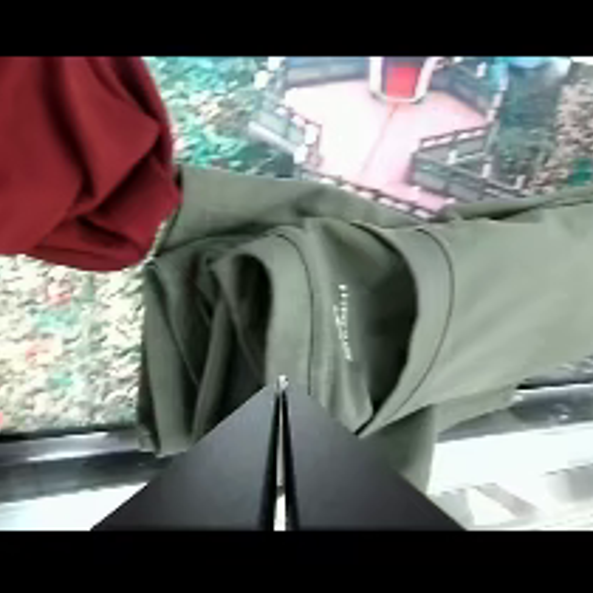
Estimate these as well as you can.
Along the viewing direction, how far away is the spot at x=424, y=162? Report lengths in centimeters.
Roughly 37.5 centimeters.
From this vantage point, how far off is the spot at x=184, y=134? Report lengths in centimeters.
Roughly 30.9 centimeters.
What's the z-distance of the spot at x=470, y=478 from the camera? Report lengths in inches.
Roughly 18.7 inches.
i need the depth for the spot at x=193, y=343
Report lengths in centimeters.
I'd estimate 33.7 centimeters.
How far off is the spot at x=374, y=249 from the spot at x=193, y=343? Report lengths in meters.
0.101 meters or so.
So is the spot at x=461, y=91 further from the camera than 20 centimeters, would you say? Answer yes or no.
Yes
